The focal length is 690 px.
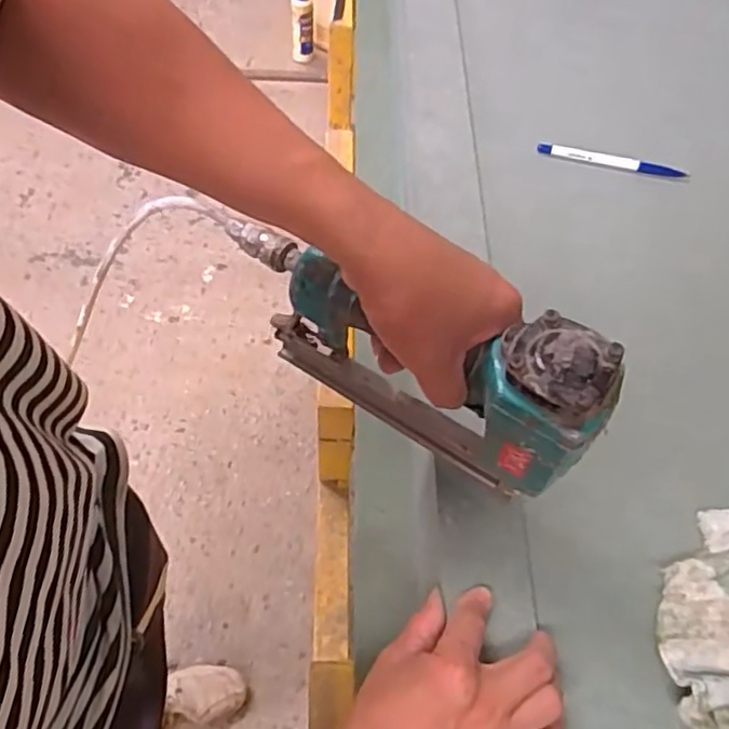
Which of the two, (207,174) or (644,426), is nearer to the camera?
(207,174)

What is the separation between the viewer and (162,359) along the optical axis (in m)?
1.45

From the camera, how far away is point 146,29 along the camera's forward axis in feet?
0.95

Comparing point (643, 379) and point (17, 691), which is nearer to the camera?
point (17, 691)

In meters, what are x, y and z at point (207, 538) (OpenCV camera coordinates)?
(-0.287, 0.318, 1.250)

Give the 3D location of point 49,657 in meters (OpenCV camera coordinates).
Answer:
(-0.150, 0.139, 0.322)

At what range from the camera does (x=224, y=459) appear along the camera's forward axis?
1.33 m

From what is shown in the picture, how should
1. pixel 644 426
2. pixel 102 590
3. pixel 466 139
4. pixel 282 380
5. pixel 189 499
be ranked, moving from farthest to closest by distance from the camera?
pixel 282 380 > pixel 189 499 > pixel 466 139 > pixel 644 426 > pixel 102 590

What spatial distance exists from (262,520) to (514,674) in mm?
931

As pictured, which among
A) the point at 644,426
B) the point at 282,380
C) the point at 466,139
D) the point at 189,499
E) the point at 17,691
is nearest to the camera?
the point at 17,691

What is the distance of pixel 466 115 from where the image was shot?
70.3 cm

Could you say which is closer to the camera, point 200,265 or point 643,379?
point 643,379

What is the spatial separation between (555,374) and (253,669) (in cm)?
97.8

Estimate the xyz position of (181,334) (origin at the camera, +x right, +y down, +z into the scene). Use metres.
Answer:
(-0.397, -0.066, 1.481)

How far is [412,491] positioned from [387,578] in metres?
0.09

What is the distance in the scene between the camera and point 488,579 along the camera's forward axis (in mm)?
464

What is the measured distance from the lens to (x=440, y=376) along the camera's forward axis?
38.3 cm

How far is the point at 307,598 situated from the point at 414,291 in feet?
3.23

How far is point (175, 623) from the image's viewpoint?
116.7 cm

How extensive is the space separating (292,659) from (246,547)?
0.21 meters

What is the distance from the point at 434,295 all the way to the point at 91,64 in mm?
187

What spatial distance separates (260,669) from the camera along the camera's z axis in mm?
1135

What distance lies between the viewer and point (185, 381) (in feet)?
4.67
